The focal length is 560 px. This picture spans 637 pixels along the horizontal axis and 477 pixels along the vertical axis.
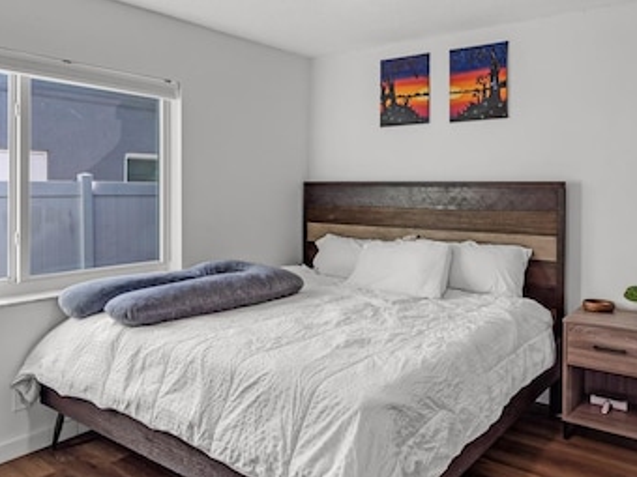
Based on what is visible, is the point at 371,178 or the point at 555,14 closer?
the point at 555,14

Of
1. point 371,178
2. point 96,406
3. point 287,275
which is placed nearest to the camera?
point 96,406

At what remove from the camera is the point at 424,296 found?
331 cm

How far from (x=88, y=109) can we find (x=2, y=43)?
0.61 m

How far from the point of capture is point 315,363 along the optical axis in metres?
2.06

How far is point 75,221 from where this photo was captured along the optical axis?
3181 millimetres

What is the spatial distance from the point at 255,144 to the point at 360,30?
109cm

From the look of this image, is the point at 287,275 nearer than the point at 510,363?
No

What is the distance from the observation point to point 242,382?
2068mm

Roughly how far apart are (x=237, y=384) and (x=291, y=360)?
21 centimetres

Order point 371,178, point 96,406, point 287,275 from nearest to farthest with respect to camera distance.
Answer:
point 96,406 < point 287,275 < point 371,178

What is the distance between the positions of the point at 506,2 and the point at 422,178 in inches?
51.0

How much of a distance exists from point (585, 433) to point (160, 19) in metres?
3.39

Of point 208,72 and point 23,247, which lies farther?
point 208,72

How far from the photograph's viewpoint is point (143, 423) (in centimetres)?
237

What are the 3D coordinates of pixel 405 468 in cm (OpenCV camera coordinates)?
(28, 72, 187)

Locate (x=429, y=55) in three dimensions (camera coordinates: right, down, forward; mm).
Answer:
(771, -1275, 3818)

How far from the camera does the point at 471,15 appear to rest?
3.32 m

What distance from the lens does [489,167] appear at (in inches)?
144

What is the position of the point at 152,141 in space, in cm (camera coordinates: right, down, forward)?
(-105, -62, 353)

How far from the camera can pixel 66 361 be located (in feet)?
8.67

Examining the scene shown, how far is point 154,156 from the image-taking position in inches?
139

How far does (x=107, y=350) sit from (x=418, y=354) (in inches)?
53.1
